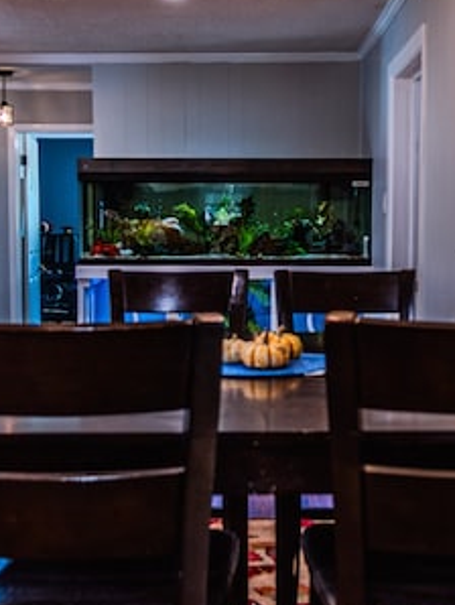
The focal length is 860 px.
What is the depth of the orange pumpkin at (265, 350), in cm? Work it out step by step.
Edges: (238, 352), (290, 352)
Physical span ≈ 10.6 cm
Span in pixels = 290 - 238 = 52 px
Distance from the camera = focal length * physical span / span in pixels = 860 * 10.6 / 52 = 175.3 cm
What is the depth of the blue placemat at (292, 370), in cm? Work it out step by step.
Edges: (221, 370), (324, 363)
Physical span ≈ 20.8 cm
Span in pixels = sqrt((324 - 221)^2 + (370 - 363)^2) = 103 px
Distance from the camera = focal length * physical span / span in pixels = 860 * 20.8 / 103 = 173.7 cm
